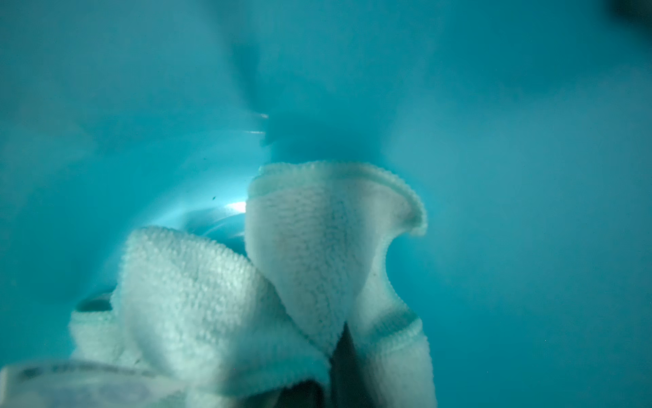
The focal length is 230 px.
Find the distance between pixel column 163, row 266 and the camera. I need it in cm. 7.3 centimeters.
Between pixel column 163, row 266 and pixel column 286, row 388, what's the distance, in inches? 2.0 inches.
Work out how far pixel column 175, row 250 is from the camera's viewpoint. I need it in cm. 7.5 centimeters.
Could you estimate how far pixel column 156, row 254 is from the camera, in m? 0.073 meters.
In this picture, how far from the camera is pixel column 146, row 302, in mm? 71 millimeters.
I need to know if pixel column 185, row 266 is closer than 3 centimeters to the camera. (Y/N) N.
